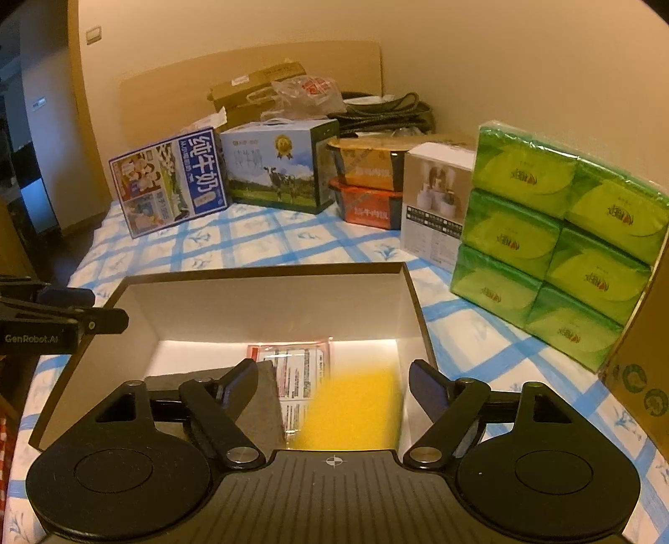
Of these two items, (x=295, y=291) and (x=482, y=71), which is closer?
(x=295, y=291)

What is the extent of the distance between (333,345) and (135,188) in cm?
62.5

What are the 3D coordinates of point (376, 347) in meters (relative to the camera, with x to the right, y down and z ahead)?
(0.053, 0.071, 0.378)

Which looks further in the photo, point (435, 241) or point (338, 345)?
point (435, 241)

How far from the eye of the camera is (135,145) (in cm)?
114.9

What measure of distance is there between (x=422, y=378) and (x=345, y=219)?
0.570 m

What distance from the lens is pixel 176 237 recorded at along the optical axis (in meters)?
0.660

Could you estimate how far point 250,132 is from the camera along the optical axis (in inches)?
25.33

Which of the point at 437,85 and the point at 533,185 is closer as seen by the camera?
the point at 533,185

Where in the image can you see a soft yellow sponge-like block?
(353, 408)

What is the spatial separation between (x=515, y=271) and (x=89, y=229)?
10.361 feet

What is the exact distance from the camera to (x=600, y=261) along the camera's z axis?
26.0 centimetres

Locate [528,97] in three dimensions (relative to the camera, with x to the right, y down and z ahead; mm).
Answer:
(609, -600, 699)

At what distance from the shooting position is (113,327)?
17.7 centimetres

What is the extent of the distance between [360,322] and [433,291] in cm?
15.1

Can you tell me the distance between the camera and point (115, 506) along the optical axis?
0.034 meters

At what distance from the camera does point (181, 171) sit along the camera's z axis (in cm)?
66.1

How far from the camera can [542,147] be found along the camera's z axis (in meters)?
0.269
